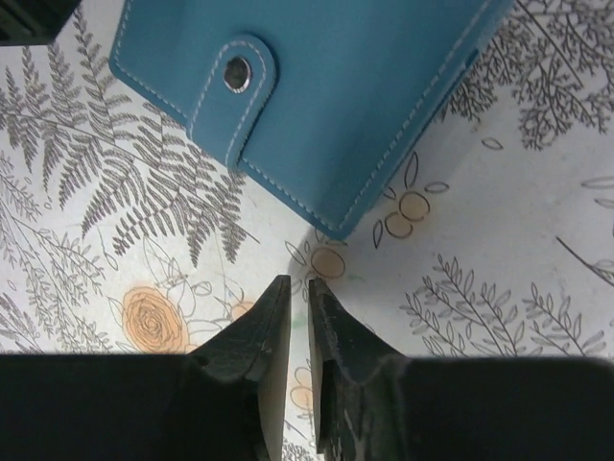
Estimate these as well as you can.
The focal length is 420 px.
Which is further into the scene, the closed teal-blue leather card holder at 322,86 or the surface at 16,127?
The surface at 16,127.
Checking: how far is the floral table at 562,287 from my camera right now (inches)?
4.7 in.
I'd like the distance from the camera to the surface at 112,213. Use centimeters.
18.5 cm.
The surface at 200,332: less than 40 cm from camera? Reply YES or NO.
YES.
